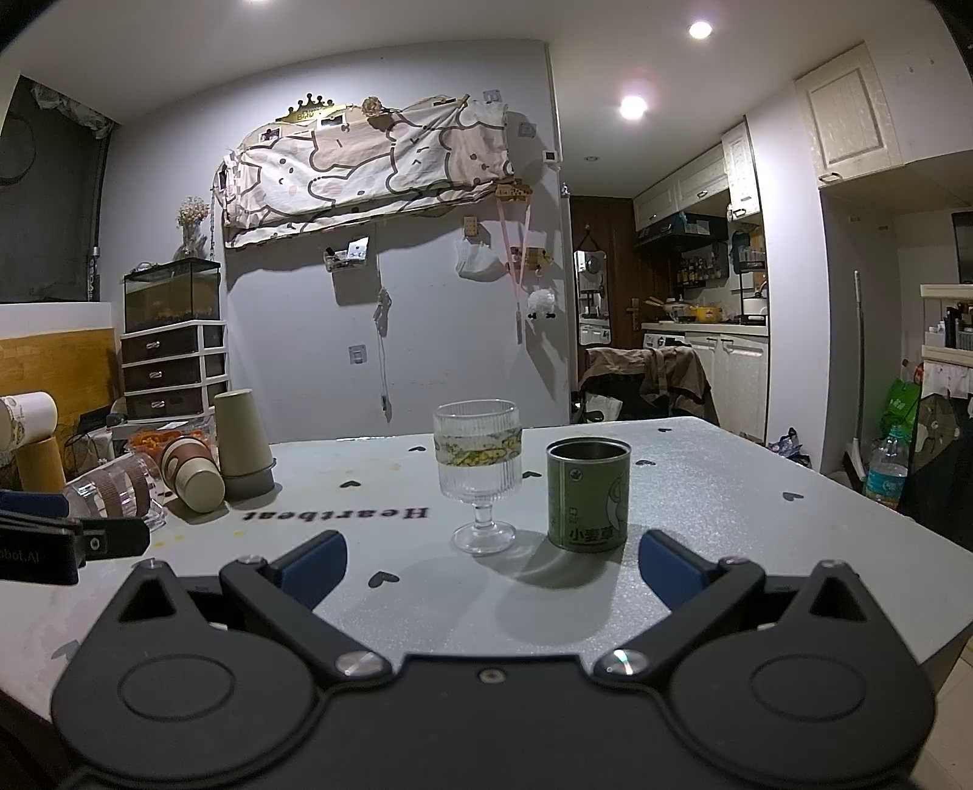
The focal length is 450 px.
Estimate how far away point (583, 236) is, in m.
3.27
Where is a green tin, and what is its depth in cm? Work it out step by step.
Pixel: (587, 495)
Edges: (547, 495), (629, 495)
Apparent span = 629 - 547 = 82 px
Real span ≈ 6.7 cm
Distance from the camera = focal length * real span / apparent span = 450 * 6.7 / 82 = 36.8 cm
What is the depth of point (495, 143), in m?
1.16
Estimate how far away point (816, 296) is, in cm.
138.1
